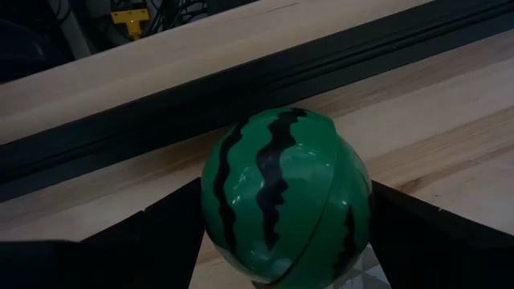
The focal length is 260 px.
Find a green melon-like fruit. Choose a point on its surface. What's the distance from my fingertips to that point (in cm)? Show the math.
Where the fingertips would meet: at (282, 192), depth ≈ 11.0 cm
Green melon-like fruit: at (286, 184), depth ≈ 7.5 cm
Ahead = object depth - fingertip depth = 7.5 - 11.0 = -3.5 cm
Right of the fingertips ≈ -0.2 cm
Down from the fingertips ≈ -0.8 cm
Total distance = √(ahead² + right² + down²) = √((-3.5)² + (-0.2)² + (-0.8)²) = 3.6 cm
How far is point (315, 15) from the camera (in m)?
0.102
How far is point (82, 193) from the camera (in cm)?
11.7
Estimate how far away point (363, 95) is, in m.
0.120
